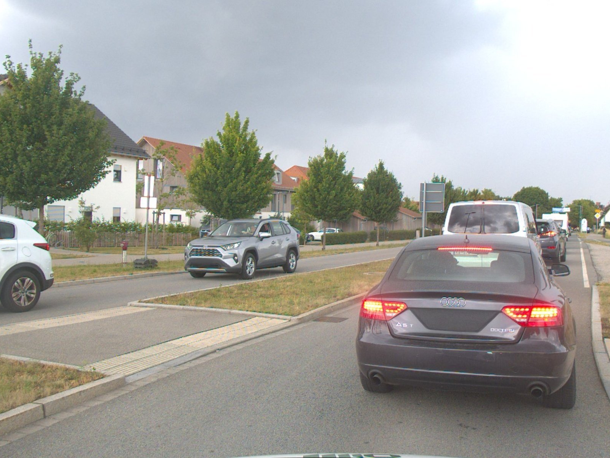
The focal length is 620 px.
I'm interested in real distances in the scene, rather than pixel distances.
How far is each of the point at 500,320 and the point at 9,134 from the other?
60.8ft

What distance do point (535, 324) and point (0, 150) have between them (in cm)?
1843

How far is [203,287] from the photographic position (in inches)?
589

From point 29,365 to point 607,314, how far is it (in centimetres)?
810

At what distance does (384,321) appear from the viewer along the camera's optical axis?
15.6 feet

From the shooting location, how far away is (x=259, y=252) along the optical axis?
690 inches

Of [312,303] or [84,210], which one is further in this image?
[84,210]

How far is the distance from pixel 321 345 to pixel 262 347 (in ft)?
2.44

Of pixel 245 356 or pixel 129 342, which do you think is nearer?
pixel 245 356

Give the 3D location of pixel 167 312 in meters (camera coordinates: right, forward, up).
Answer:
(-2.34, 10.56, -1.34)

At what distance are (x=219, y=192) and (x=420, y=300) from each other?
26010 millimetres

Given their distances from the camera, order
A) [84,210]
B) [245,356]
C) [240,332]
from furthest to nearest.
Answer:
[84,210] → [240,332] → [245,356]

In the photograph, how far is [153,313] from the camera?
10.4m

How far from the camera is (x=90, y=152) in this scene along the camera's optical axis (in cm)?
2028

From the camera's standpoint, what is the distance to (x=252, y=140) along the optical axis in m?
31.3

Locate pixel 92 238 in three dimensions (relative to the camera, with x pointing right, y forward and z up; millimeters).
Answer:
(-11326, 33176, -503)

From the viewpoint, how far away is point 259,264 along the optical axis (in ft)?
57.8

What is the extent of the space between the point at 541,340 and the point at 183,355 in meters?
4.29

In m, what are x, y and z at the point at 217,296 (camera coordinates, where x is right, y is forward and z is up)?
(-1.76, 12.37, -1.29)

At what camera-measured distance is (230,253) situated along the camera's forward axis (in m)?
16.6

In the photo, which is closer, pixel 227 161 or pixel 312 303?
pixel 312 303

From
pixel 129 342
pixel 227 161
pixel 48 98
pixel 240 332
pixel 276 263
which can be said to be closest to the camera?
pixel 129 342

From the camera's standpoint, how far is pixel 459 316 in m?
4.64
